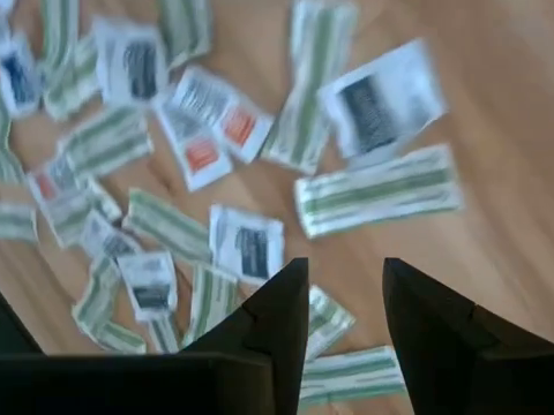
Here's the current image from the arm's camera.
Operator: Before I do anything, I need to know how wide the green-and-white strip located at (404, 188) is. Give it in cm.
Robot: I'd estimate 3.0 cm.
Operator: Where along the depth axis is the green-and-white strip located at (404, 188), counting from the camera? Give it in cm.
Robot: Close to 19.8 cm.
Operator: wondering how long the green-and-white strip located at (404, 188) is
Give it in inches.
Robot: Around 3.6 in, longest side.
